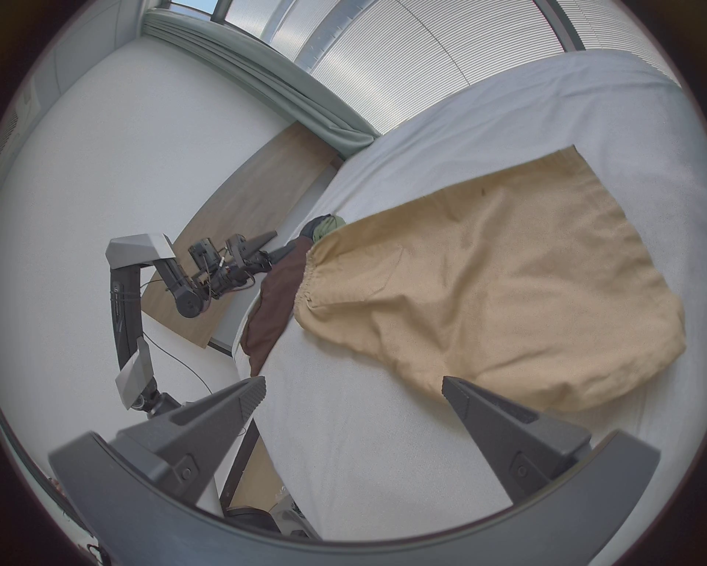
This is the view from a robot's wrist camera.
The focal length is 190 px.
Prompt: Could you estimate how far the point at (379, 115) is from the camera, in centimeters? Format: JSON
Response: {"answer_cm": 95.5}

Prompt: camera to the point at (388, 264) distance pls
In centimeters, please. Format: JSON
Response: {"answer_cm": 26.2}

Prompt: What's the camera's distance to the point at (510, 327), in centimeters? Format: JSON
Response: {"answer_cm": 12.6}

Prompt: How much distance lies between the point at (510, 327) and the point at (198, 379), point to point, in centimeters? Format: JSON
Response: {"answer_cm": 119.9}

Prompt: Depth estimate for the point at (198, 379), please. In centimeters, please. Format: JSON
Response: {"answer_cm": 75.0}

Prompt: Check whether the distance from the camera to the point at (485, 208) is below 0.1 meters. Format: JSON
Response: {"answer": false}

